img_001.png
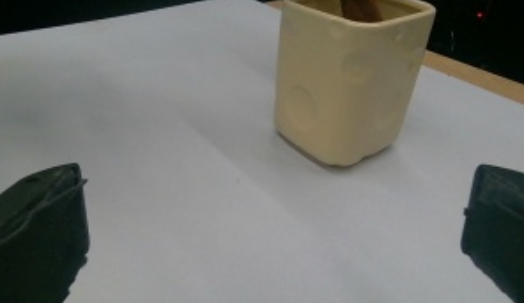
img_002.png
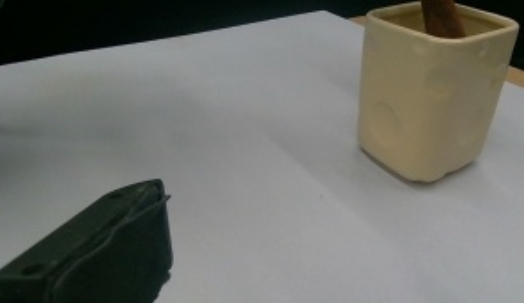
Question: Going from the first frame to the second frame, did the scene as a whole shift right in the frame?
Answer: yes

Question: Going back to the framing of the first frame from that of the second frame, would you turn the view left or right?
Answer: right

